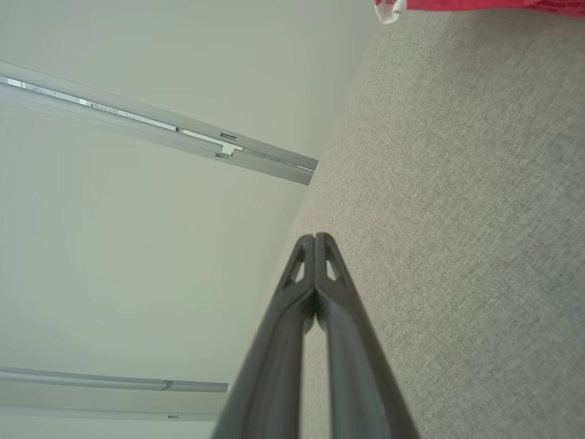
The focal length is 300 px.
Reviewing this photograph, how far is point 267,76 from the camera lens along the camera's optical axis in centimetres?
64.3

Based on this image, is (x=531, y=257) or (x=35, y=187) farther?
(x=35, y=187)

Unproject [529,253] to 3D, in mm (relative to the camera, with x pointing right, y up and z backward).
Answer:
(103, -15, -124)

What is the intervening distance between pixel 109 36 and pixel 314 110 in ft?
1.397

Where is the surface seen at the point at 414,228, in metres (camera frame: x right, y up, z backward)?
(0.079, -0.006, -0.193)

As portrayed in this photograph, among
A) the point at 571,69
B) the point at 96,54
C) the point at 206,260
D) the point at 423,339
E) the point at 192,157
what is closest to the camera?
the point at 571,69

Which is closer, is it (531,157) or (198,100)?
(531,157)

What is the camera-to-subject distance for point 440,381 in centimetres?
15.2

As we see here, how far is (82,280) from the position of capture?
861 millimetres

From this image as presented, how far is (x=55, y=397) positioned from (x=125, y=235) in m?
0.784

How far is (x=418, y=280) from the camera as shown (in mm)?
180

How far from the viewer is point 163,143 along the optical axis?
2.249 feet

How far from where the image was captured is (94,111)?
24.74 inches

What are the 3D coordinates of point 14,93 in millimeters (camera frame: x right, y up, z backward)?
(-545, 247, -590)

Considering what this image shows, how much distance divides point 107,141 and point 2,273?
509mm

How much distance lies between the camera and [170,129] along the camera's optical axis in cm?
67.9

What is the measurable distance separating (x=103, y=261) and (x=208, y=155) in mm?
433

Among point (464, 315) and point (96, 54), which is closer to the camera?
point (464, 315)

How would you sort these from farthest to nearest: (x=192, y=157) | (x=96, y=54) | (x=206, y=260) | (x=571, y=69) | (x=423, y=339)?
1. (x=206, y=260)
2. (x=192, y=157)
3. (x=96, y=54)
4. (x=423, y=339)
5. (x=571, y=69)

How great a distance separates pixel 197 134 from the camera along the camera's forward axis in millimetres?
694

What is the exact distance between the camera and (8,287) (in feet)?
2.751

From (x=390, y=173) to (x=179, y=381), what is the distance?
1253mm

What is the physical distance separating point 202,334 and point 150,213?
1.639ft
